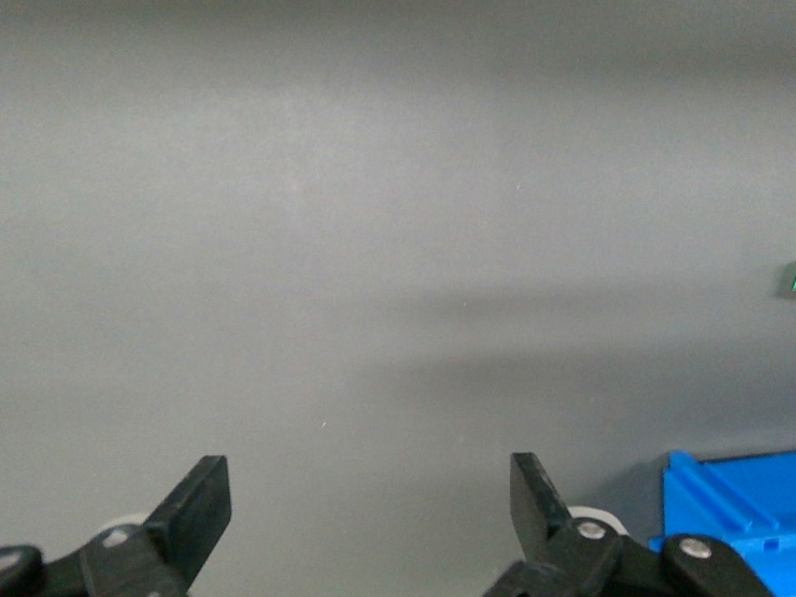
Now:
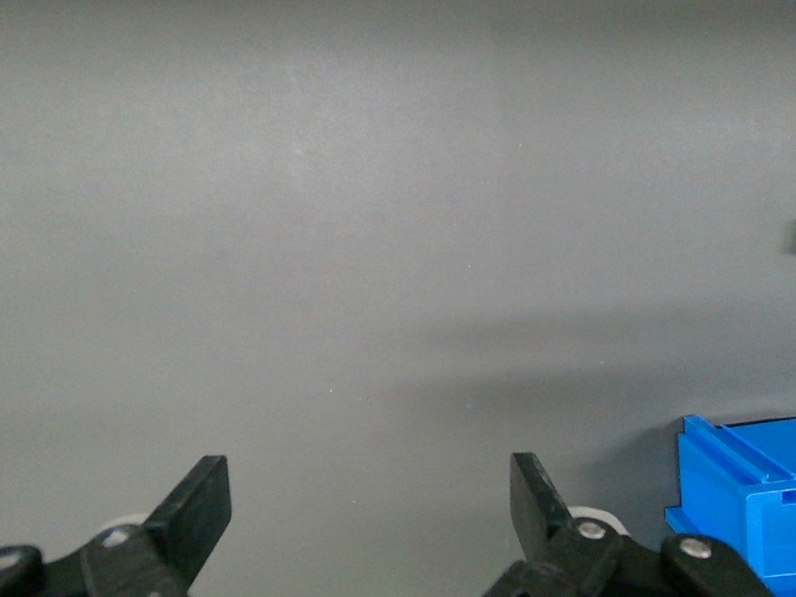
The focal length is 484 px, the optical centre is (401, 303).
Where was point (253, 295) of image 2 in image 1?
[245, 329]
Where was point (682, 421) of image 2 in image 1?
[667, 456]
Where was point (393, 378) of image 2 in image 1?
[386, 413]
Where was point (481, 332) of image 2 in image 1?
[474, 369]
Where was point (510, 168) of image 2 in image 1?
[507, 209]
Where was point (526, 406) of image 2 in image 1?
[517, 441]
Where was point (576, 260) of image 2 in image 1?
[569, 300]
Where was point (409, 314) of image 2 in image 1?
[403, 350]
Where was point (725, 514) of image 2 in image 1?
hidden
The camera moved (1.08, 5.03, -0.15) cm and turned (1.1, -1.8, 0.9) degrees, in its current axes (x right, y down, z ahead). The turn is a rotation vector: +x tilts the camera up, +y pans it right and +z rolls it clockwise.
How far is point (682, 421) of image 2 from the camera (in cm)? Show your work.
Same point in image 1: (667, 456)
Lens distortion: small
Corrected for the turn = (667, 456) rotated by (-1.1, 1.8, -0.9) degrees = (691, 465)
Parallax in y = 465 − 421 = 44 px
Pixels from centre = 465 − 303 = 162 px
Depth = (focal length × move down − pixels from centre × move ahead) ÷ parallax = (484 × 5.03 − 162 × (-0.15)) ÷ 44 = (2434.52 − (-24.3)) ÷ 44 = 2458.82 ÷ 44 = 55.9 cm
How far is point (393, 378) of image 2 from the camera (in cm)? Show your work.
Same point in image 1: (386, 413)
Lens distortion: small
Corrected for the turn = (386, 413) rotated by (-1.1, 1.8, -0.9) degrees = (403, 423)
Parallax in y = 423 − 378 = 45 px
Pixels from centre = 423 − 303 = 120 px
Depth = (focal length × move down − pixels from centre × move ahead) ÷ parallax = (484 × 5.03 − 120 × (-0.15)) ÷ 45 = (2434.52 − (-18)) ÷ 45 = 2452.52 ÷ 45 = 54.5 cm
